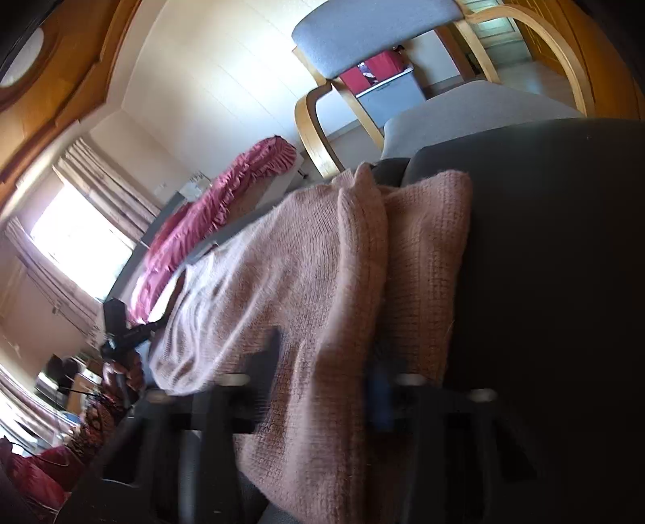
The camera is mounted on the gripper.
Prompt: Estimate the real-world distance between point [438, 86] and point [271, 100].
1. 0.85 meters 2. 1.63 meters 3. 0.23 meters 4. 0.44 meters
Response: 2.

Prompt: How much more distant from the viewpoint is point [271, 100] than point [388, 167]?
1. 1.85 meters 2. 6.62 meters 3. 12.53 meters 4. 3.50 meters
Response: 1.

Prompt: Estimate the distance between the camera and point [219, 164].
1. 5.53 meters 2. 3.04 meters
Response: 2.

Prompt: Depth comparison between point [506, 120] and point [438, 86]: which is farther?
1. point [438, 86] 2. point [506, 120]
Response: 1.

